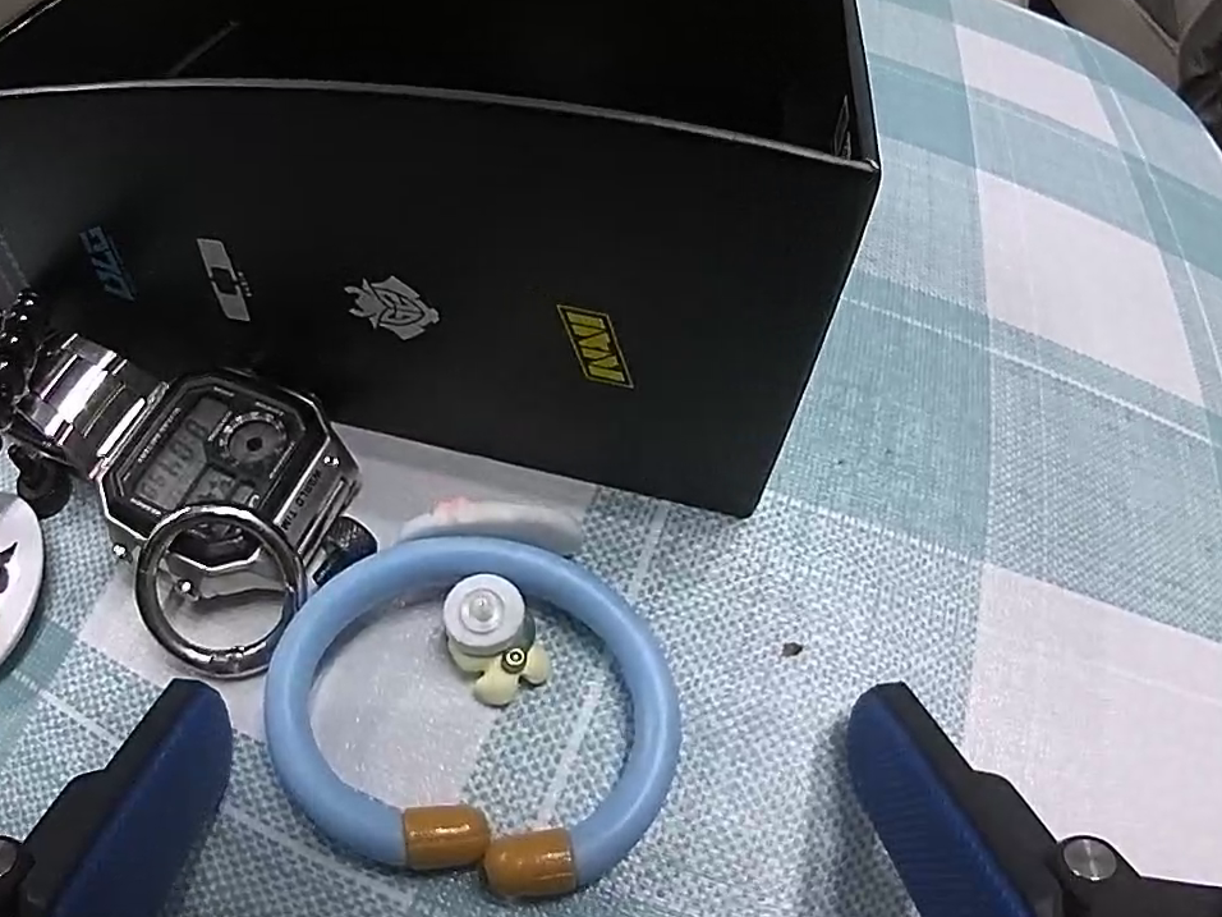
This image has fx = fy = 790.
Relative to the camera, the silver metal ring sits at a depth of 12 cm.
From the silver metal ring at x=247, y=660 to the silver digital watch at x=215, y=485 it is 3 cm.
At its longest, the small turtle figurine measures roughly 2 cm.
